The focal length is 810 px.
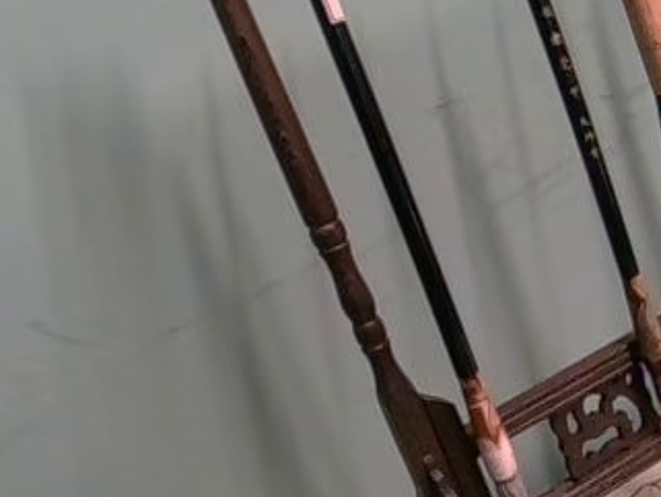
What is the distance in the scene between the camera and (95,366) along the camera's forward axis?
365 millimetres

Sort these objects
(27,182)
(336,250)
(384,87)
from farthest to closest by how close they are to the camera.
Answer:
(384,87) → (27,182) → (336,250)

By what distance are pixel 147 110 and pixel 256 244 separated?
0.077 metres

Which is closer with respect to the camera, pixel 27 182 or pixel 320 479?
pixel 27 182

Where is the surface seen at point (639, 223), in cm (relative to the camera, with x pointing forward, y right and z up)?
(43.0, 16.6, 1.3)

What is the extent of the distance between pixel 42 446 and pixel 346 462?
143 millimetres

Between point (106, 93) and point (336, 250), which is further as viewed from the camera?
point (106, 93)

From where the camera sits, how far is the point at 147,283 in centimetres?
36.7

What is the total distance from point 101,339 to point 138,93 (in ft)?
0.359

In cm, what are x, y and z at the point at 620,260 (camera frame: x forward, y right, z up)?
(31.2, 11.3, -0.5)

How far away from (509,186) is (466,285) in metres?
0.054

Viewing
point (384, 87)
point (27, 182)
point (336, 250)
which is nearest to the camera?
point (336, 250)

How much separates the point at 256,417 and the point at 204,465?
1.28 inches

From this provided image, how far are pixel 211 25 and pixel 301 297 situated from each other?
131 mm

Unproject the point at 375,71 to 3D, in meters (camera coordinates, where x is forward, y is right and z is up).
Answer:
(0.381, 0.021, 0.083)

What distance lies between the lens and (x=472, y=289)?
1.337ft

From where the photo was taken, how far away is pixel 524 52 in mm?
404

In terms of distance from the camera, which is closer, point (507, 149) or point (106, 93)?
point (106, 93)

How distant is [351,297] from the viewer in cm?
26.5

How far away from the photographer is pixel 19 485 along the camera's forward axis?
1.187ft

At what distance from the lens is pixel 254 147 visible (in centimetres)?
37.4

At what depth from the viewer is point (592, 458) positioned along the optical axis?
11.56 inches

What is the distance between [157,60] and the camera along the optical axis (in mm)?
357
